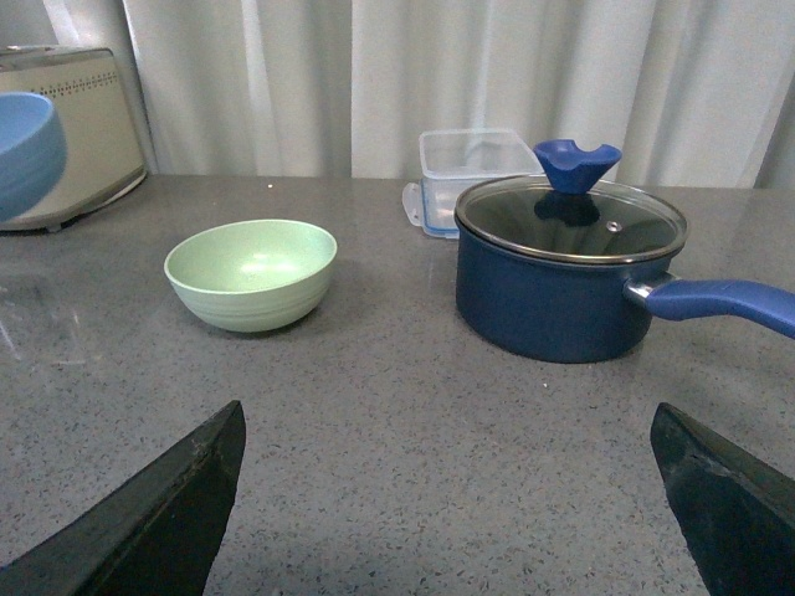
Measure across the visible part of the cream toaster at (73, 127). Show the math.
Real size: about 19.9 cm
Endpoints: (73, 47), (73, 217)
Size in pixels = 217 - 47 = 170 px
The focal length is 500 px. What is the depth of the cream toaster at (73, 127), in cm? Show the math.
Distance = focal length * real size / size in pixels = 500 * 19.9 / 170 = 58.5 cm
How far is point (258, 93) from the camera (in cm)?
68.5
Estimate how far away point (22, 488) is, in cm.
26.3
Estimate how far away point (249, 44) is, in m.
0.65
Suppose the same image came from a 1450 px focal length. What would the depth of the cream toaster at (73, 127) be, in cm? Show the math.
Distance = focal length * real size / size in pixels = 1450 * 19.9 / 170 = 169.7 cm
